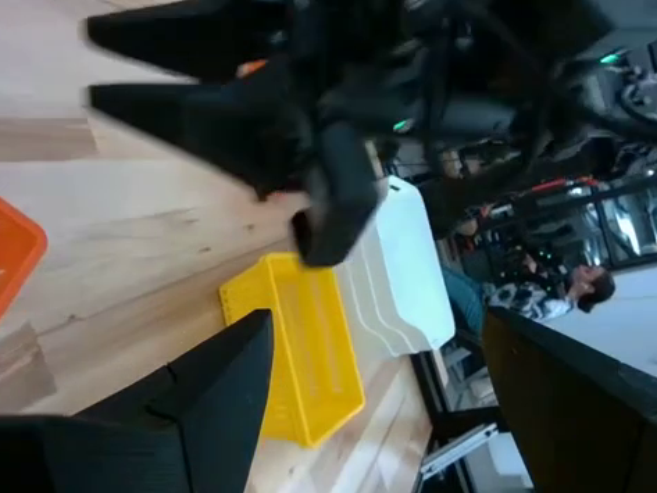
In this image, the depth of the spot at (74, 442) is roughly 1.6 inches.
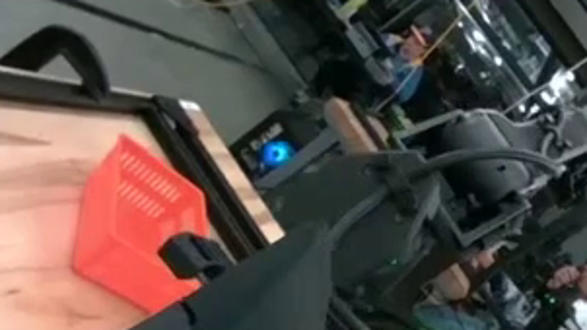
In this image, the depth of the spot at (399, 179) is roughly 12.1 inches.
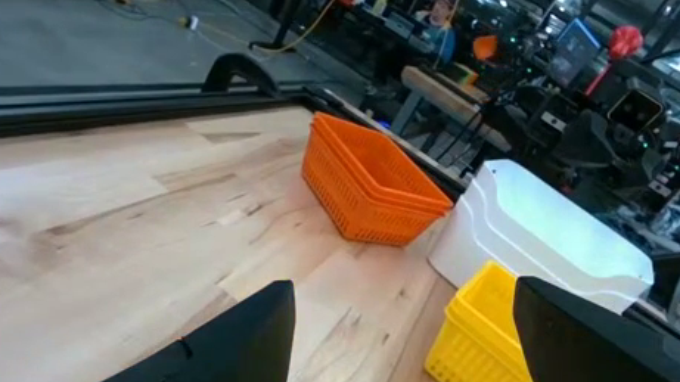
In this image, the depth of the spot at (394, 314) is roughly 15.9 inches.
